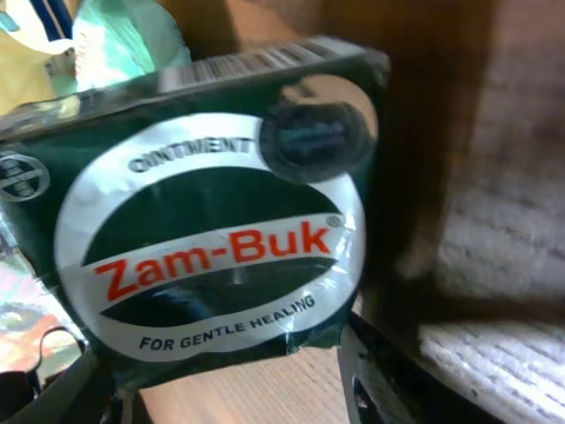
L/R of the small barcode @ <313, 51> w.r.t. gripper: right
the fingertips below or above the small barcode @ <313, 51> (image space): below
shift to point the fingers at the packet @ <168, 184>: 0.9 centimetres left / 4.9 centimetres up
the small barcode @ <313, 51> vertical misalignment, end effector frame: 6.9 centimetres up
